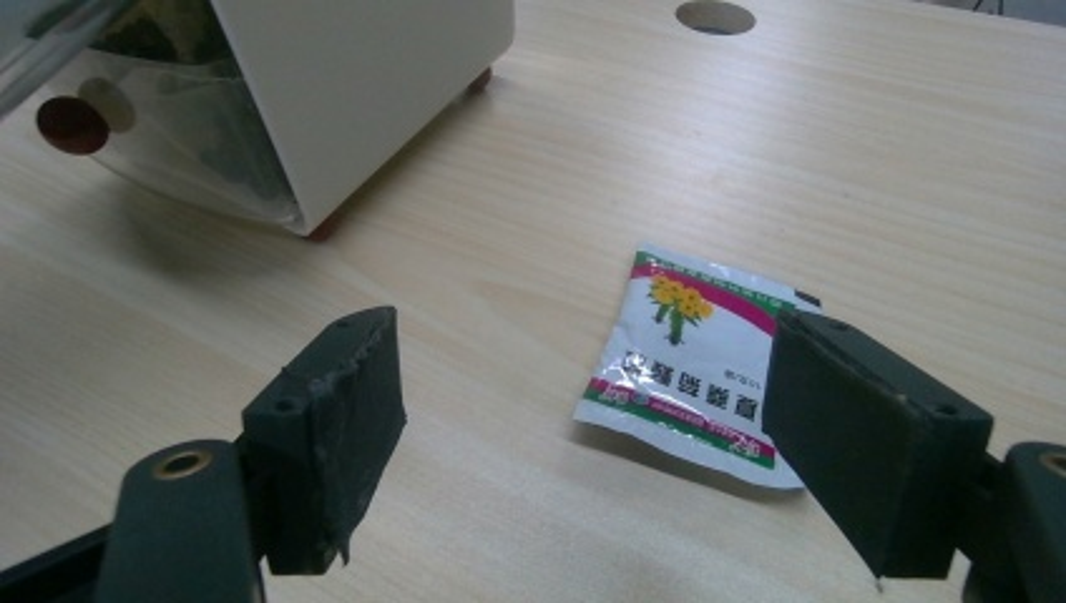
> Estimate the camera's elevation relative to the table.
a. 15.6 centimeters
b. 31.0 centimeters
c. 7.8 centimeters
a. 15.6 centimeters
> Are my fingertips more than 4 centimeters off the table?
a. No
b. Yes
b. Yes
